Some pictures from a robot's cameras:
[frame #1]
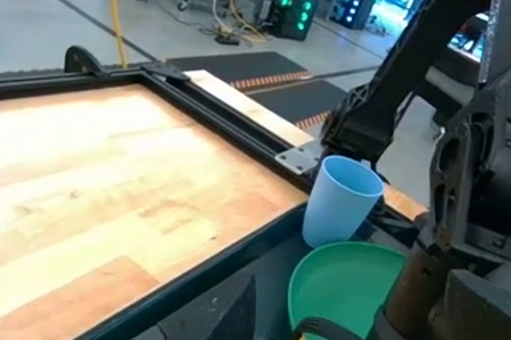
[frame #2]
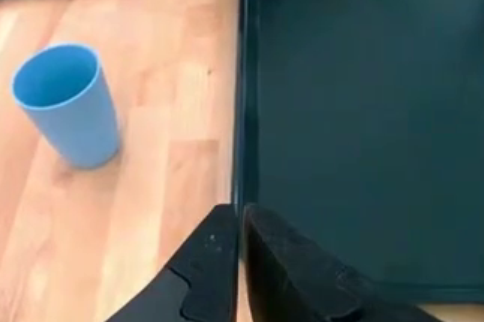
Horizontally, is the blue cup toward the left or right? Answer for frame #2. left
